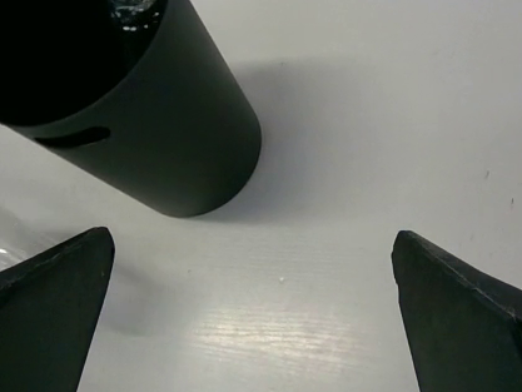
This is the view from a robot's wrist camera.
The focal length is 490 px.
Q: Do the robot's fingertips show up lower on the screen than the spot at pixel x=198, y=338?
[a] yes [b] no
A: [b]
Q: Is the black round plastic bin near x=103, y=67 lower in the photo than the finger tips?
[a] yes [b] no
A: [b]
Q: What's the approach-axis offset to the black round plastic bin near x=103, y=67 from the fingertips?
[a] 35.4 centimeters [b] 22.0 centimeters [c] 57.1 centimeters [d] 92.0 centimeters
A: [a]
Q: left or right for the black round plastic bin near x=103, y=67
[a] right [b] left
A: [b]
